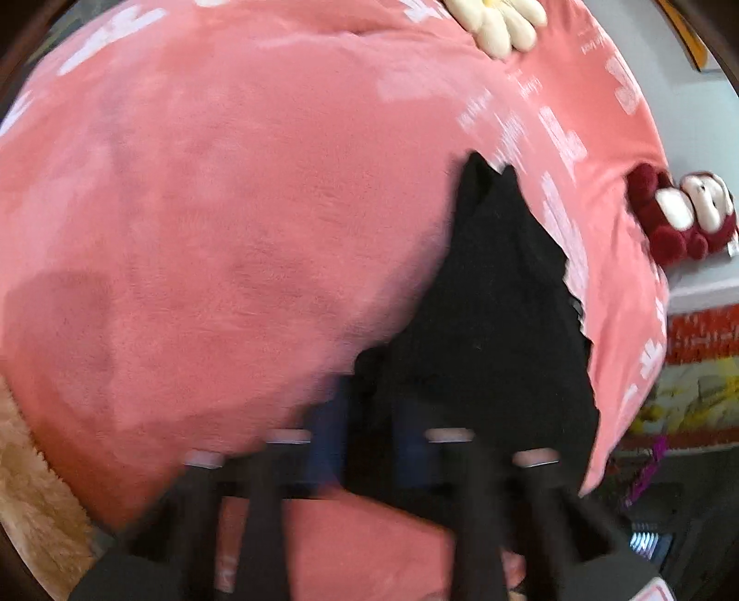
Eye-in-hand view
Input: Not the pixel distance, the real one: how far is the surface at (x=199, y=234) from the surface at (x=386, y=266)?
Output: About 97 millimetres.
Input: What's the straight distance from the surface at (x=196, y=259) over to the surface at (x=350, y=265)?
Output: About 76 millimetres.
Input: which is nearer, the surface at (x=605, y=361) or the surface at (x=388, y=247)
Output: The surface at (x=388, y=247).
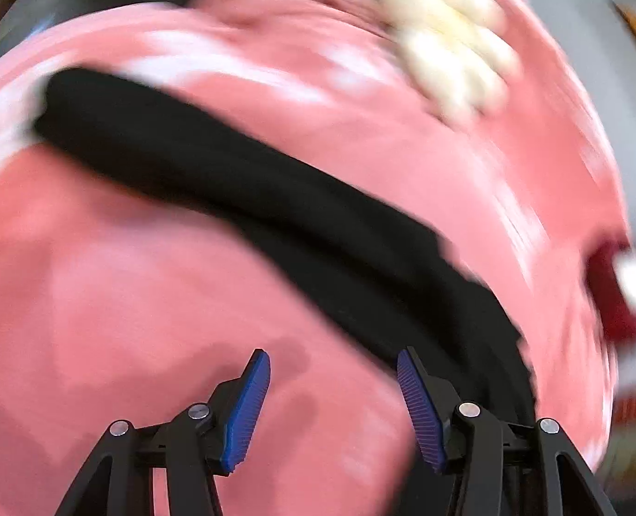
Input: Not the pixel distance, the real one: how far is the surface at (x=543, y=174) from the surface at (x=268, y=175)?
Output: About 889 millimetres.
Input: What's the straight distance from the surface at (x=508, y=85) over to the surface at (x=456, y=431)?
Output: About 956 millimetres.
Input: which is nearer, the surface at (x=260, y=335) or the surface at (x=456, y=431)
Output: The surface at (x=456, y=431).
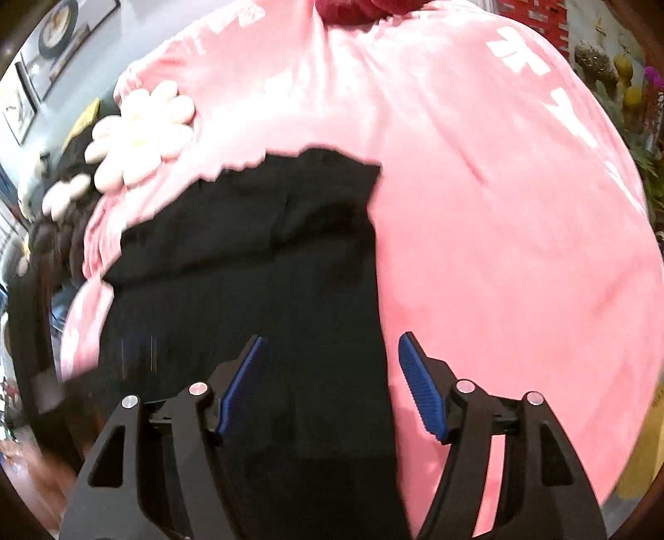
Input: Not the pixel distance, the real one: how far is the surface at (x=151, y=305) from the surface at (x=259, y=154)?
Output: About 322 millimetres.
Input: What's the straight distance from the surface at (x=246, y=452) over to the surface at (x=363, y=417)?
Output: About 97 millimetres.
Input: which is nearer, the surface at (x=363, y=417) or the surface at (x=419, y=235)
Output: The surface at (x=363, y=417).
